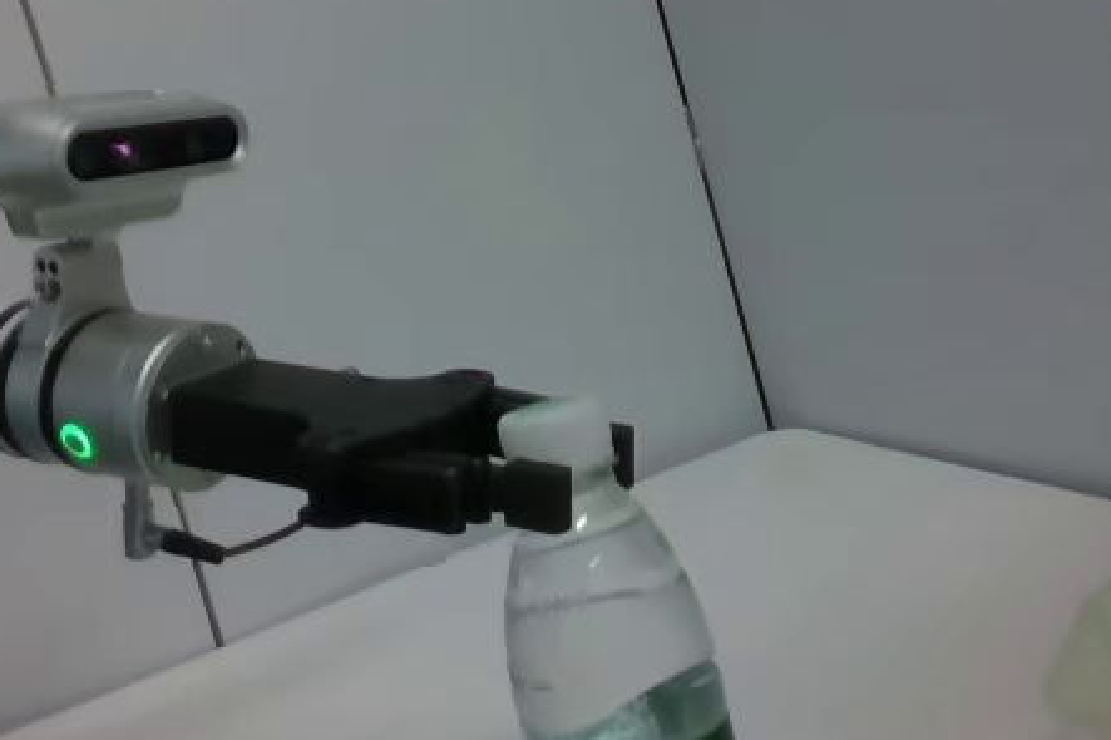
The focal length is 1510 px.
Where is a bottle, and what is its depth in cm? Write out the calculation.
Position in the image: (608, 638)
Opposite edges: (508, 636), (694, 593)
Size in pixels = sqrt((694 - 508)**2 + (636 - 593)**2) = 191 px
Real size ~ 5.5 cm
Distance = focal length * real size / size in pixels = 1510 * 5.5 / 191 = 43.5 cm
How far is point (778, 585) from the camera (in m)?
0.774
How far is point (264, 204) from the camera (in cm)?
92.2
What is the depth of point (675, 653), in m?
0.430
